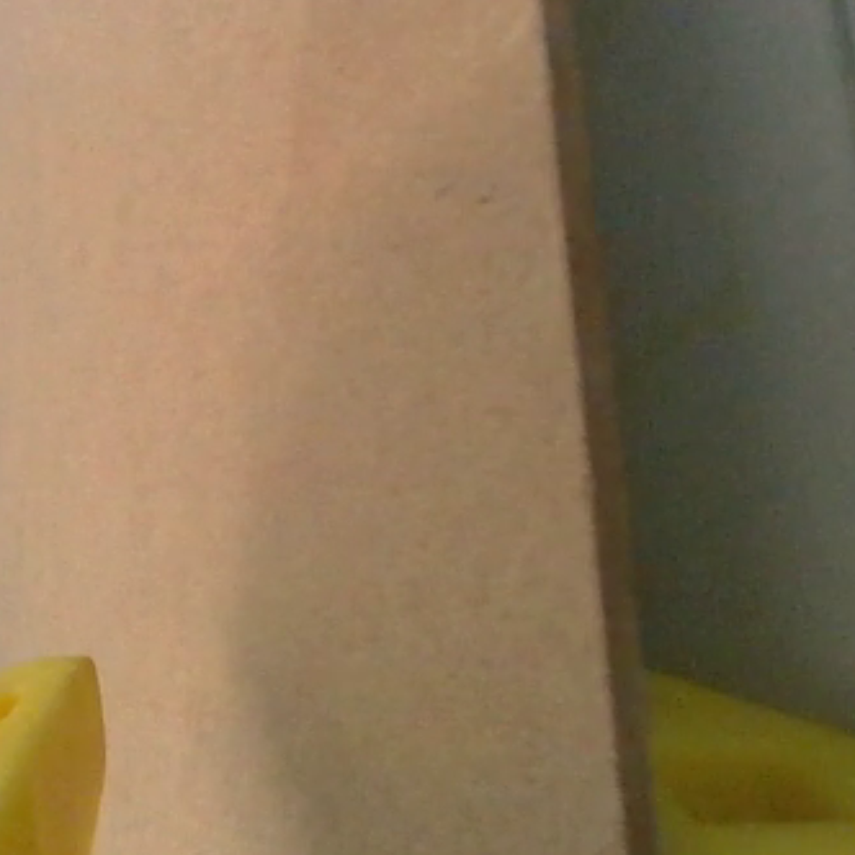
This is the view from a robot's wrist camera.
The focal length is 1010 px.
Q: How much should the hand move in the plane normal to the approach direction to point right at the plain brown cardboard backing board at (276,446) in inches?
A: Left 0.1 inches, up 0.5 inches.
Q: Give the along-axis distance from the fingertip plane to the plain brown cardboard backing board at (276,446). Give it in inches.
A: Approx. 1.0 inches.
